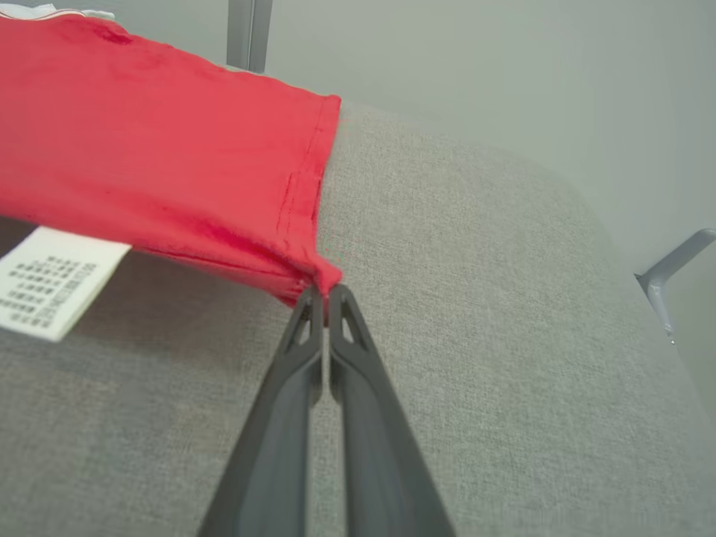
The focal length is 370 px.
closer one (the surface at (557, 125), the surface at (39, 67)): the surface at (39, 67)
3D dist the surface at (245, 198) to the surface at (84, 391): 0.126 metres
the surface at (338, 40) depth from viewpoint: 0.626 metres
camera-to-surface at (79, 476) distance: 0.126 metres
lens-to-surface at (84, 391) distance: 0.141 metres
